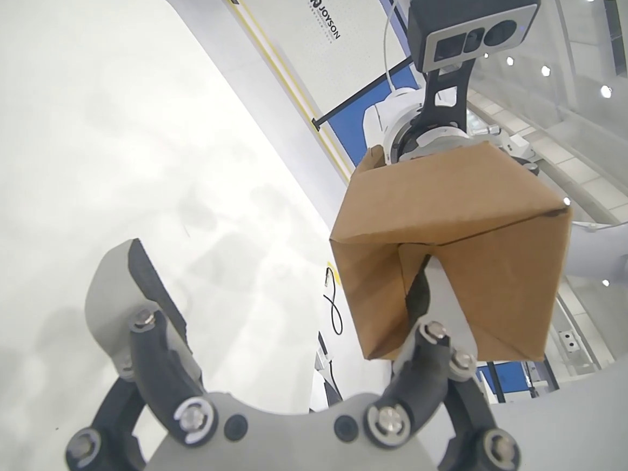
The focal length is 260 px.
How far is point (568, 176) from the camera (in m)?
4.05
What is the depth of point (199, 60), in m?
0.45
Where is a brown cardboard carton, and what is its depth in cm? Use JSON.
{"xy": [472, 208], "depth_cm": 8.9}
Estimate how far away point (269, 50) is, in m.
2.54
